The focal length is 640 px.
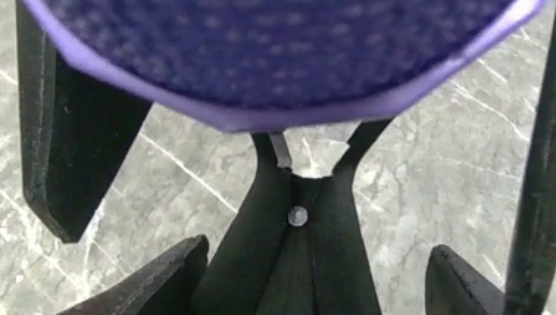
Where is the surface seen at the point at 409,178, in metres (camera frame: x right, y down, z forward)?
(0.094, 0.015, 0.444)

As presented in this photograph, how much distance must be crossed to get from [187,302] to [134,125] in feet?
0.12

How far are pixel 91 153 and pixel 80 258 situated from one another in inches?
11.46

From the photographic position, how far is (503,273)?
0.39m

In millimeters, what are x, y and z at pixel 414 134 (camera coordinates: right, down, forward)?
(105, -17, 481)

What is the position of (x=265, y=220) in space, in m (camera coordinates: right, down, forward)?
(-0.002, 0.014, 0.137)

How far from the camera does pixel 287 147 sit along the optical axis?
0.14 meters

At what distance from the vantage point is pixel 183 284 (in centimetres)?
12.8

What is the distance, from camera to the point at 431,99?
51.3 cm

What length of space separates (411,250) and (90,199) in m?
0.31

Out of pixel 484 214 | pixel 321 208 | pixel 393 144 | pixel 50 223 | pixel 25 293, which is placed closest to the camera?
pixel 50 223

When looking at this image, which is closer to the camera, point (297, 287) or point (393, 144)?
point (297, 287)

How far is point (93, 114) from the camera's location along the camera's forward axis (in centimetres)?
11.1

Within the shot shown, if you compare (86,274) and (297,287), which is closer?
(297,287)

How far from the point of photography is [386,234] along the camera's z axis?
406mm

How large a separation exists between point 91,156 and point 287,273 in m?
0.05

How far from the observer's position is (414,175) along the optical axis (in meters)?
0.45

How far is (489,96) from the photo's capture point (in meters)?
0.52

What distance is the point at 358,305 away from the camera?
13.2 centimetres

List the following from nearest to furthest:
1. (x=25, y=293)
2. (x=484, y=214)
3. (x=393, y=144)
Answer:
(x=25, y=293) → (x=484, y=214) → (x=393, y=144)

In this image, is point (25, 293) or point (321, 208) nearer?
point (321, 208)

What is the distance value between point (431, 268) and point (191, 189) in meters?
0.31

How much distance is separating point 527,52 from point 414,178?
0.724 ft
